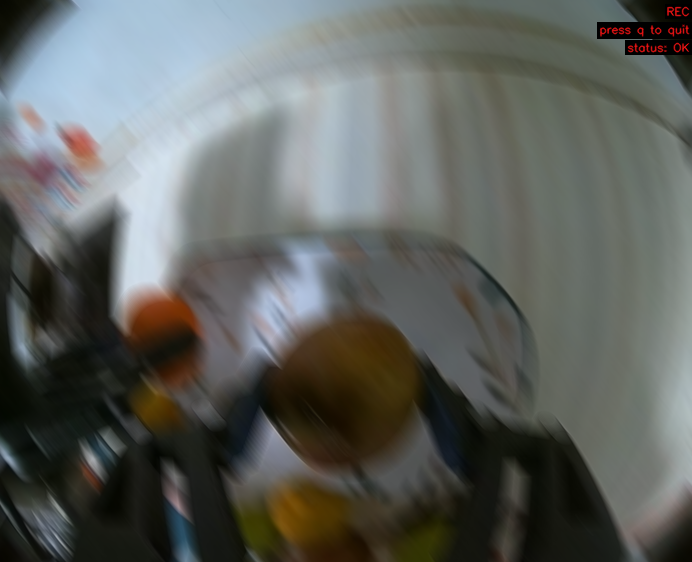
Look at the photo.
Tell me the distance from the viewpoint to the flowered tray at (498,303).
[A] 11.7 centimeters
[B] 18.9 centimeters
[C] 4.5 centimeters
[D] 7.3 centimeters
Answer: [A]
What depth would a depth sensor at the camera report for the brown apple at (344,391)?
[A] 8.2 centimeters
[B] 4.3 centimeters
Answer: [A]
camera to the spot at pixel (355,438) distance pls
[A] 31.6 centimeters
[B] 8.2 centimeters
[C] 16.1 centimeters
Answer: [B]
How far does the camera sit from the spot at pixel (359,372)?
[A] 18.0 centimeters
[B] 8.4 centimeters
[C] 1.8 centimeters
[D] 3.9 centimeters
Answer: [B]
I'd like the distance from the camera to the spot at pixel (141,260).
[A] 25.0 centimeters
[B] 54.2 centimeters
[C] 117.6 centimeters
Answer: [A]
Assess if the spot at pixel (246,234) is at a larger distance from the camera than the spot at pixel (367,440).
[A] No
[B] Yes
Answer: [B]
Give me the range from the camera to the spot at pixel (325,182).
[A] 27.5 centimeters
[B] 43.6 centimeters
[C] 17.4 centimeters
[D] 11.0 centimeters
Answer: [C]
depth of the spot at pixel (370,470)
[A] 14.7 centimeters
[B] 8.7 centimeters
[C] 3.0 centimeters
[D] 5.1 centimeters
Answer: [A]
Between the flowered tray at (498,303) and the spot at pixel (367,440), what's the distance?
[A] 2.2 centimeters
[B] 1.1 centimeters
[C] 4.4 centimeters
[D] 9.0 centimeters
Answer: [D]
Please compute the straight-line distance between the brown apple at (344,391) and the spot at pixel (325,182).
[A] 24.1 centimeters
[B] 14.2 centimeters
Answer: [B]
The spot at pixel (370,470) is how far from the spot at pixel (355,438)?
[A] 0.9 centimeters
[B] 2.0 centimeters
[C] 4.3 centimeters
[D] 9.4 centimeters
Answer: [D]
